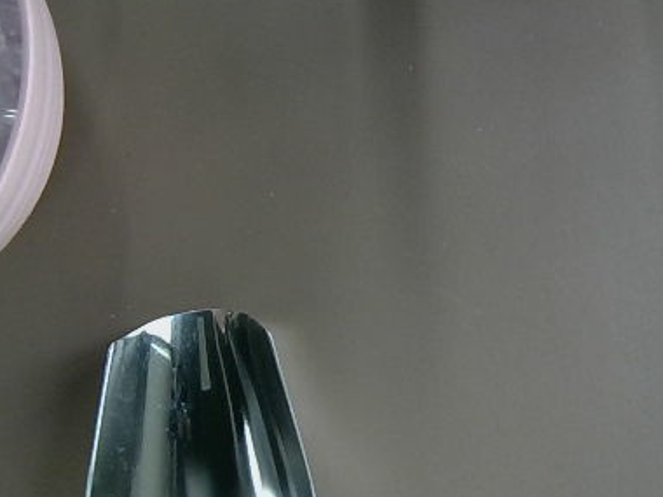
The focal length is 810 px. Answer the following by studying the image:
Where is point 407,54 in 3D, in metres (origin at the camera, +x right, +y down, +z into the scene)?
(0.035, -0.088, 0.373)

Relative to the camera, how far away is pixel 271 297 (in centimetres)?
36.9

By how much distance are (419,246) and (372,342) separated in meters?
0.049

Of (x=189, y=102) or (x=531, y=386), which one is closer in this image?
(x=531, y=386)

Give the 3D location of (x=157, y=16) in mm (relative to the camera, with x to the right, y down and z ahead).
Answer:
(-79, -106, 385)

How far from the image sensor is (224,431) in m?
0.344

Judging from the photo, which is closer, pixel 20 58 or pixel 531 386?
pixel 20 58

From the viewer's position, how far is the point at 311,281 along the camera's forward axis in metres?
0.368

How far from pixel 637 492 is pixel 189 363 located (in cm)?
20.7

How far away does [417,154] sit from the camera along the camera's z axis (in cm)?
36.9

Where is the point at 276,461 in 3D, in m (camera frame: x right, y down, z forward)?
(-0.023, 0.090, 0.338)

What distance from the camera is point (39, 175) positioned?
32.0cm

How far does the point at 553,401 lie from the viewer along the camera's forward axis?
13.91 inches

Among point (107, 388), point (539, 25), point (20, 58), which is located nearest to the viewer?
point (20, 58)

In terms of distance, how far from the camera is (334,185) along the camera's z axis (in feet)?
1.217

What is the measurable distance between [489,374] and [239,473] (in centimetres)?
11.8

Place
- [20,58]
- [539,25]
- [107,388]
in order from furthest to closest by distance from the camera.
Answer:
[539,25] → [107,388] → [20,58]

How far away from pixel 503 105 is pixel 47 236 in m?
0.216

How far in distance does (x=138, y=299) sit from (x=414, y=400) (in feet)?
0.439

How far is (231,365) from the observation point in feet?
1.156

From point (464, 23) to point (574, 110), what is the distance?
0.064 meters

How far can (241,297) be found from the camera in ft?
1.214

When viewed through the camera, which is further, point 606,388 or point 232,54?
point 232,54
